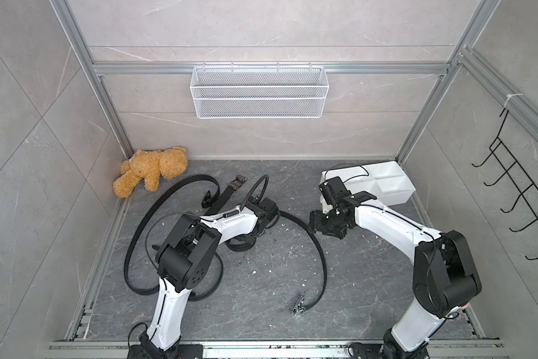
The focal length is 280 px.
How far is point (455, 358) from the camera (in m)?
0.769
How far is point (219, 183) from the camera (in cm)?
114.3
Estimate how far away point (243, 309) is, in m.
0.840
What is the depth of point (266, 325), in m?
0.811
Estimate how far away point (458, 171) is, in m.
0.953
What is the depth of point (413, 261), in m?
0.498
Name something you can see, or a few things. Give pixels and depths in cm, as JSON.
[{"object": "brown teddy bear", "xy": [168, 163], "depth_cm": 108.1}]
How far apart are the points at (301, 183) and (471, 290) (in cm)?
71.7
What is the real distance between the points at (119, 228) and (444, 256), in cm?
99.4
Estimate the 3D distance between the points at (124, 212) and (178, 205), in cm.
21.1
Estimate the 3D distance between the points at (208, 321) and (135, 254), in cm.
34.3
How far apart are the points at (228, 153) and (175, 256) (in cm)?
75.5
